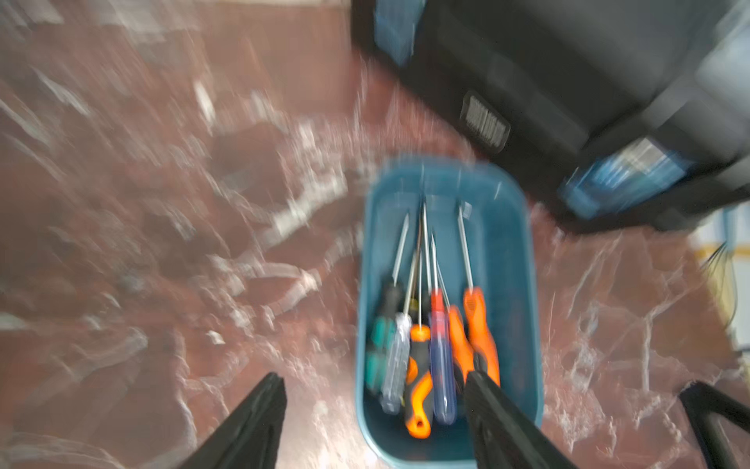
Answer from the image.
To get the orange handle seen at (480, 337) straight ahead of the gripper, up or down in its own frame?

Down

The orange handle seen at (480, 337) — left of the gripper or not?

No

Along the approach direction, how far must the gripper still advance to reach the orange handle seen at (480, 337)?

14 centimeters

